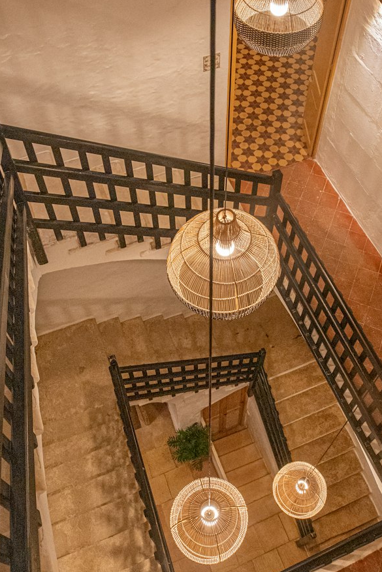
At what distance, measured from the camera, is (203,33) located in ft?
19.0

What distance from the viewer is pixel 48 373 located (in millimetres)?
6268

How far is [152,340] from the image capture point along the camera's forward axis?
6.96m

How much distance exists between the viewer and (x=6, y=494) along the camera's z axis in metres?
3.11

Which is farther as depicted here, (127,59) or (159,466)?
(159,466)

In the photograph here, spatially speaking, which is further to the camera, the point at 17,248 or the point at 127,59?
the point at 127,59

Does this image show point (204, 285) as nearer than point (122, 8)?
Yes

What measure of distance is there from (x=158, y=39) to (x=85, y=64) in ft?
2.70

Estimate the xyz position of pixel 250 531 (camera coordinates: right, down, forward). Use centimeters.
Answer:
(76, 309, 739)

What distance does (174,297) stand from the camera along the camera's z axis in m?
7.22

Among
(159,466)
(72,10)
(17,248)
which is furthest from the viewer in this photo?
(159,466)

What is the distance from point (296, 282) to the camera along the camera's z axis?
240 inches

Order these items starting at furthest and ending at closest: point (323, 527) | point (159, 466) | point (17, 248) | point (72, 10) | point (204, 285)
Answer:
point (159, 466), point (323, 527), point (72, 10), point (17, 248), point (204, 285)

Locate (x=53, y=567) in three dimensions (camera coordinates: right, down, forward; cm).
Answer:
(-93, 191, 405)

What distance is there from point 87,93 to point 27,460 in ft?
13.1

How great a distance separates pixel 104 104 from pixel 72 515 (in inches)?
165

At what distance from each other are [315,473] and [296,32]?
3729mm

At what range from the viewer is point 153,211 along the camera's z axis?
5.34m

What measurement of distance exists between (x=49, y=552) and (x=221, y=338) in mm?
3463

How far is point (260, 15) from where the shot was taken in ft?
13.5

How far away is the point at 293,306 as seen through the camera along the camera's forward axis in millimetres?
6437

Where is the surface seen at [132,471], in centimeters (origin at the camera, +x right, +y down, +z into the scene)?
(-58, 187, 590)

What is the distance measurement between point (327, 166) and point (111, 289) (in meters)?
3.48
